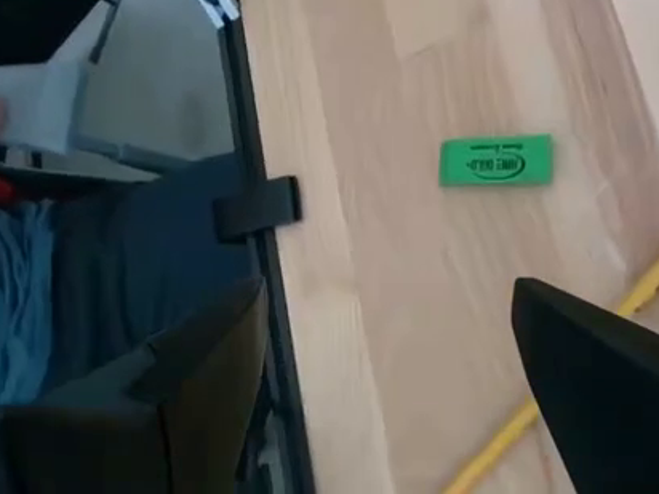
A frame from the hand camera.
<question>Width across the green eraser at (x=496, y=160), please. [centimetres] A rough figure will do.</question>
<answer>approximately 2 centimeters</answer>
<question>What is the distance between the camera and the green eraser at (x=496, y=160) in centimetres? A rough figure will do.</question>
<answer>approximately 22 centimeters</answer>
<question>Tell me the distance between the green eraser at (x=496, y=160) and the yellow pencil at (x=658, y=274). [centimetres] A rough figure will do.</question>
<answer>approximately 7 centimeters</answer>
